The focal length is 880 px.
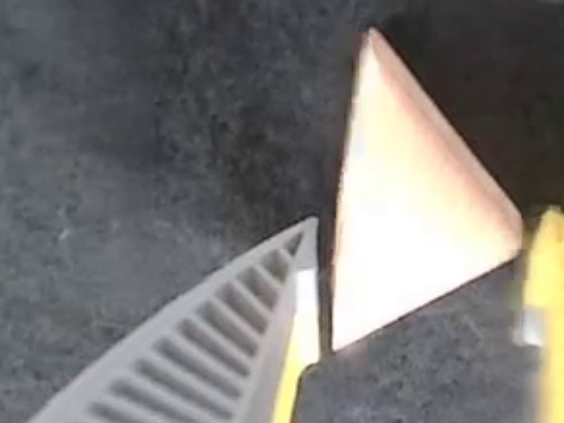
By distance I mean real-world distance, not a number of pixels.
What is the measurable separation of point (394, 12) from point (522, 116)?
2.1 cm

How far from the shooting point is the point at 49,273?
12.8 centimetres

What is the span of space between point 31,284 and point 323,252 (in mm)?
41

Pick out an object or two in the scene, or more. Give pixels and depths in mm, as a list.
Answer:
- pale triangle (402, 172): 109 mm

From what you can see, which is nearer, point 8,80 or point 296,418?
point 8,80

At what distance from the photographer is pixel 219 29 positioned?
0.106 meters

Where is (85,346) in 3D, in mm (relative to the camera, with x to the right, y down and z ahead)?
(-28, 19, 133)

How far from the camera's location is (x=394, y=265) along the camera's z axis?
11.5 cm

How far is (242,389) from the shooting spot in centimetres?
9.7

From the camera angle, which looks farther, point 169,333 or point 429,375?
point 429,375

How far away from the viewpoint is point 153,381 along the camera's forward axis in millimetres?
97

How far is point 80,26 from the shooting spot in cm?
10.8

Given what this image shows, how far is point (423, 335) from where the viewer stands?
12.8 centimetres

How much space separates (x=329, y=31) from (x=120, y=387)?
46 mm

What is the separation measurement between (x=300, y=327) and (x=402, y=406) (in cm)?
2.9

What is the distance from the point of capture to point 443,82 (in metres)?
0.106

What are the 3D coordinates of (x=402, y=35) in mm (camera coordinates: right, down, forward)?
(14, -21, 104)
